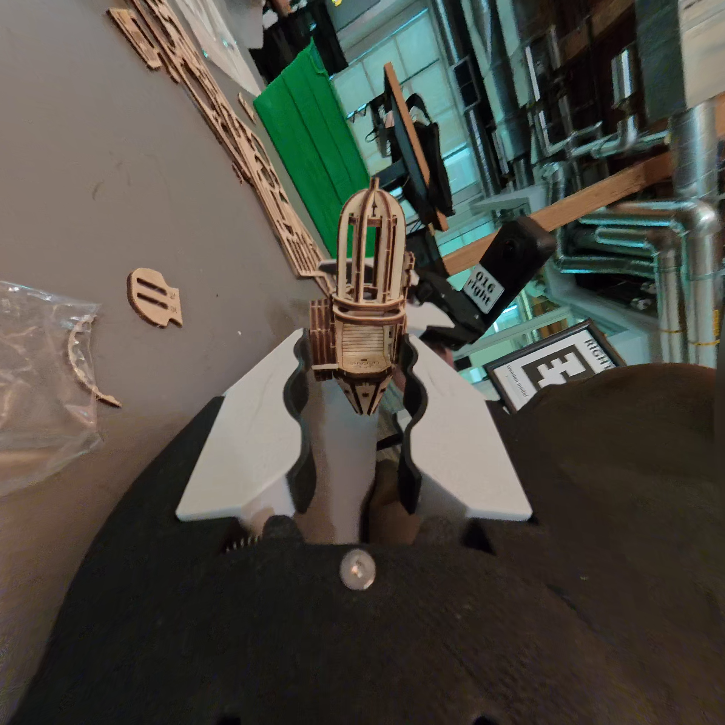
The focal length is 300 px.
Q: What's the camera's distance to the partly built wooden model near (366, 298)?
A: 14.1 centimeters
Q: How far is the partly built wooden model near (366, 298) located from the spot at pixel (36, 233)?
A: 11.6 centimeters
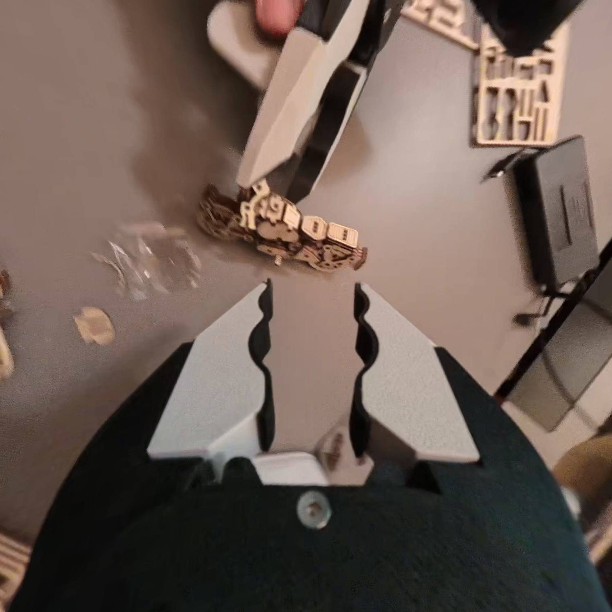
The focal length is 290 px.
Q: What's the camera's distance to the spot at pixel (504, 274)?
A: 29.1 centimeters
Q: How far is the spot at pixel (123, 165) located from the spot at pixel (225, 28)?
A: 12.7 centimeters
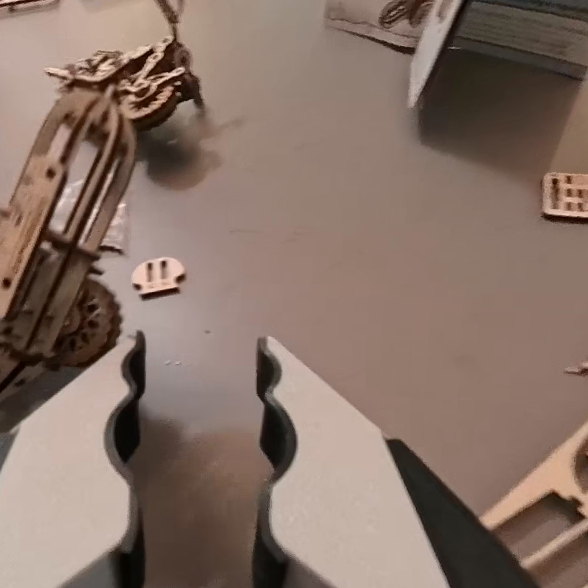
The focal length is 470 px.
Q: What's the camera's distance to the spot at pixel (428, 41)?
A: 29.6 centimeters
Q: How far is the spot at pixel (394, 252) located from the spot at pixel (56, 141)?
A: 16.2 centimeters
